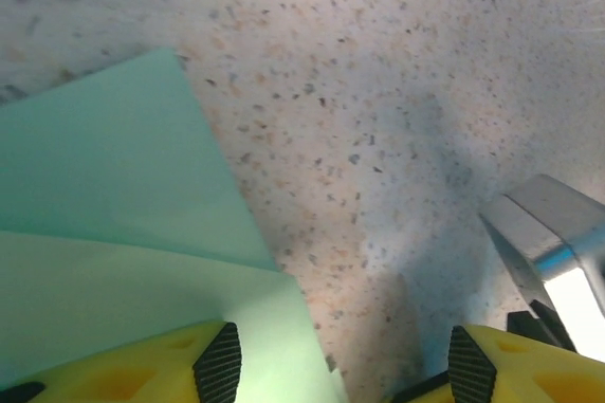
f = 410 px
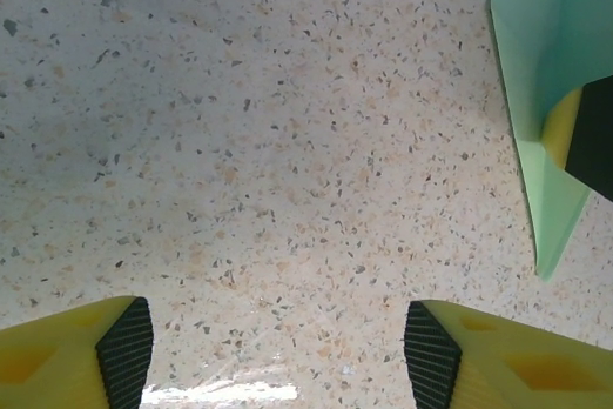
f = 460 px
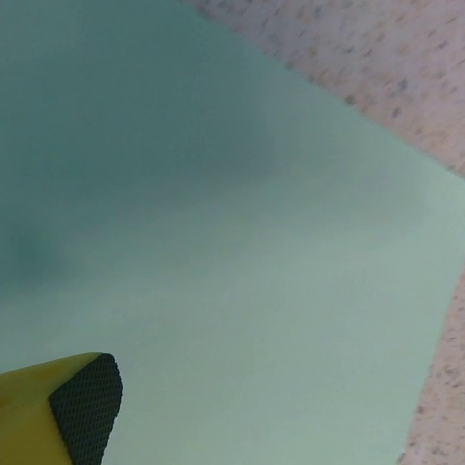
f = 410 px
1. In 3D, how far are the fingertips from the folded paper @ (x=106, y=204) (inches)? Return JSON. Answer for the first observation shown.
{"result_in": 2.3}
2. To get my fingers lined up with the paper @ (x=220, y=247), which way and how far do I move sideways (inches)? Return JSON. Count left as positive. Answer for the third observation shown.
{"left_in": 1.0}
